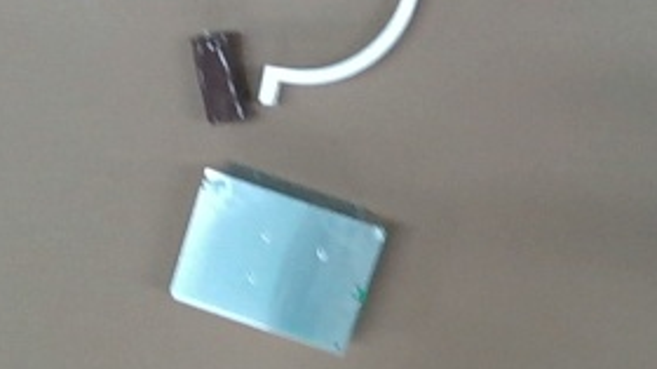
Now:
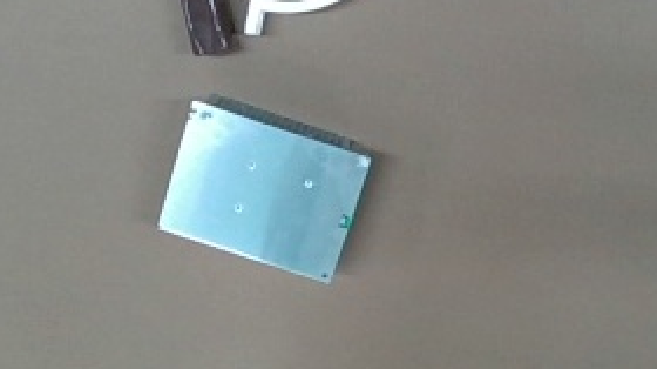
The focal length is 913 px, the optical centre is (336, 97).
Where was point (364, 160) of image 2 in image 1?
[379, 233]
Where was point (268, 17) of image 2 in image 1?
[283, 87]
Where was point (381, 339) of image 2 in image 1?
out of view
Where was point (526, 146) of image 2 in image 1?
[542, 218]
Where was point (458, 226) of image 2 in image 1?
[473, 297]
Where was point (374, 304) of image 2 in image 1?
out of view
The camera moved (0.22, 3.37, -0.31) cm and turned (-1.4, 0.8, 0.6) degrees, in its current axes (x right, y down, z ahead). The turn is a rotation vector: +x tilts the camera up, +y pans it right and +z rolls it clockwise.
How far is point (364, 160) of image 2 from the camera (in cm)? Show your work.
Same point in image 1: (379, 233)
Lens distortion: small
Without the rotation = (379, 233) rotated by (1.4, -0.8, -0.6) degrees = (367, 210)
Disparity in y = 210 - 160 = 50 px
Pixels from centre = 210 - 97 = 113 px
Depth = (focal length * move down - pixels from centre * move ahead) / disparity = (913 * 3.37 - 113 * (-0.31)) / 50 = (3076.81 - (-35.03)) / 50 = 3111.84 / 50 = 62.2 cm
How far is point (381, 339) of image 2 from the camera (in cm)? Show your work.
Same point in image 1: out of view, so can't triangulate
Depth by eye: about 69.5 cm
